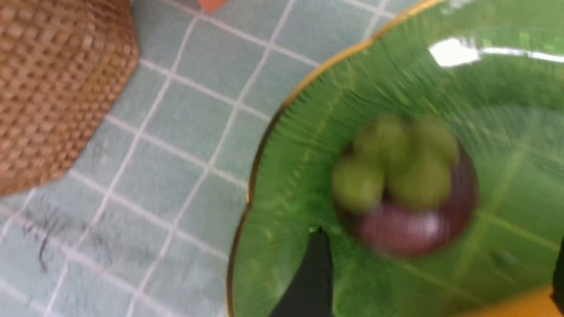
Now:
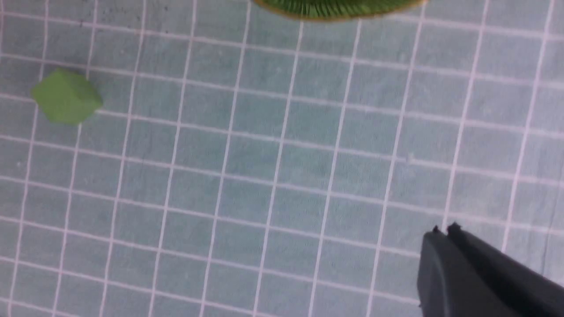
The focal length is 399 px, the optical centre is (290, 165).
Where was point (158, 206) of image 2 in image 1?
out of view
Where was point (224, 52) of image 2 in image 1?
out of view
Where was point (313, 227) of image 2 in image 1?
out of view
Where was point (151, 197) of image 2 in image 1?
out of view
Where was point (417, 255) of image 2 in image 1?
out of view
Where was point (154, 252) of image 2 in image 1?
out of view
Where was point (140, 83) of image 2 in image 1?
out of view
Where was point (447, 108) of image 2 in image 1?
out of view
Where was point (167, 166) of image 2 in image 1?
out of view
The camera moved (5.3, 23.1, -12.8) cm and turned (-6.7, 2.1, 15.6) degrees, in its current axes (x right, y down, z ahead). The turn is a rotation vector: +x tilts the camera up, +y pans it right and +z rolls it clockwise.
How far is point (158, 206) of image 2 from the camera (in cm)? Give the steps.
Match in image 1: out of view, so can't triangulate
Depth by eye ~ 36.6 cm
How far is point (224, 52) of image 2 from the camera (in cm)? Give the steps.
Match in image 1: out of view, so can't triangulate
Depth by eye ~ 35.3 cm
